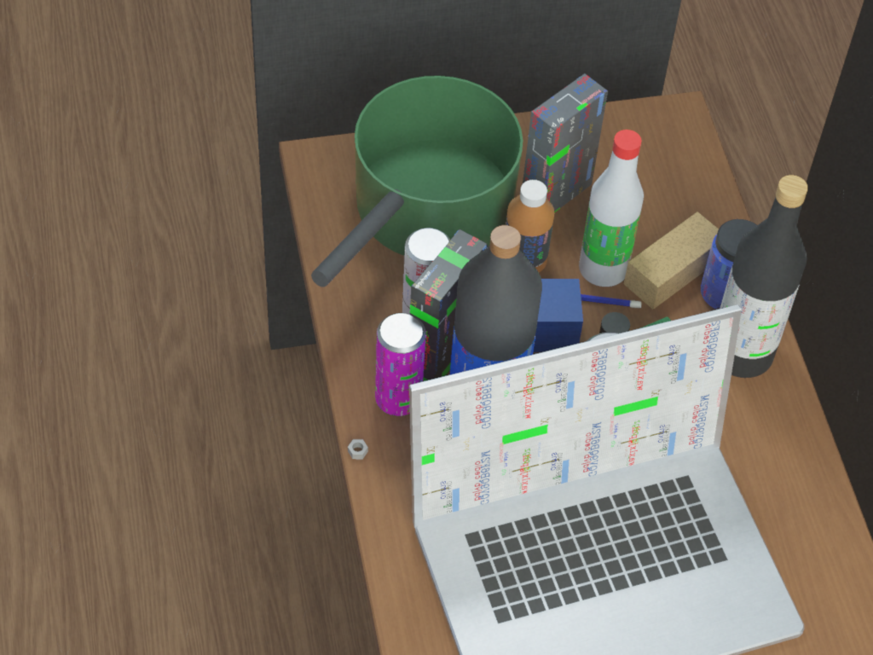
Could you check if the cube at pixel x=558, y=315 is closer to the camera than 9 ft?
Answer: yes
Estimate how far from the lens the box at pixel x=566, y=140 is. Round it.
Answer: The box at pixel x=566, y=140 sits about 7 ft away.
How far is the cube at pixel x=558, y=315 away from the pot at pixel x=431, y=162? Round it.
Answer: They're about 1 ft apart.
Which sits closer to the camera, the bottle at pixel x=766, y=280 or the pot at pixel x=431, y=162, in this frame?
Answer: That's the bottle.
Which is the more distant of pixel x=275, y=459 and pixel x=728, y=471?
Answer: pixel x=275, y=459
What's the camera's distance to pixel x=865, y=560? Round it.
Answer: 7 ft from the camera.
Taking depth into account, what's the distance between the box at pixel x=566, y=140 and the bottle at pixel x=766, y=280? Round it.
Answer: They're about 1 ft apart.
